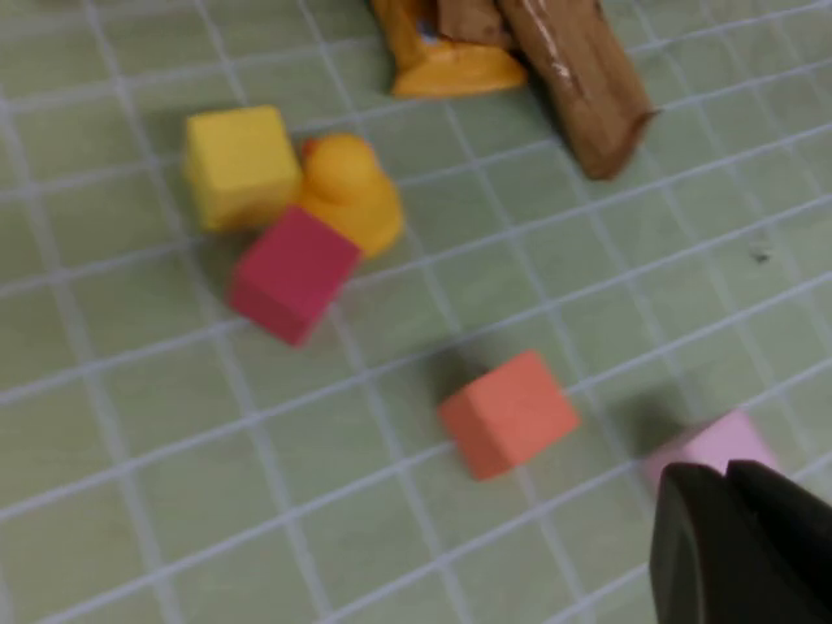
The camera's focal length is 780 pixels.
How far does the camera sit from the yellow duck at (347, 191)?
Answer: 32.4 cm
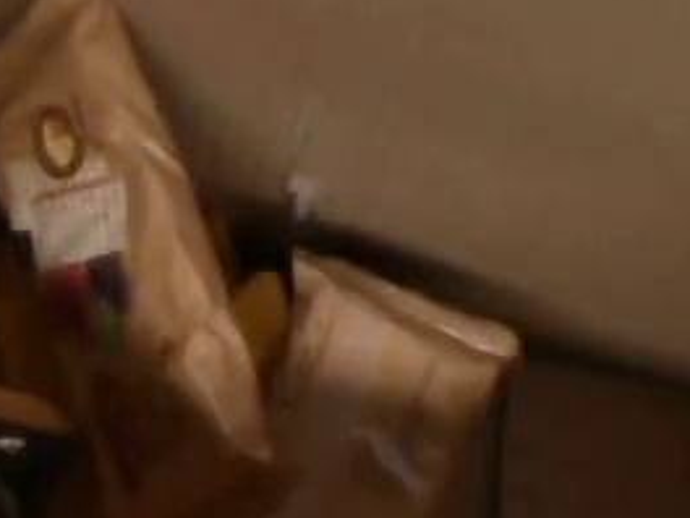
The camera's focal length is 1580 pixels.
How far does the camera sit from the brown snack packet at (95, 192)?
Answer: 41.7 cm
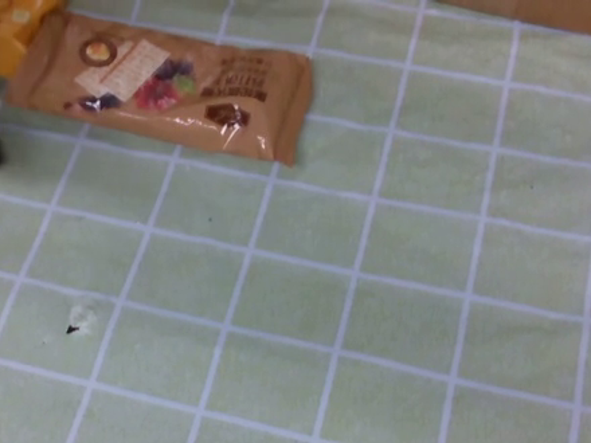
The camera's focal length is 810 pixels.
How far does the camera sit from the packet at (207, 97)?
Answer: 38.2 cm
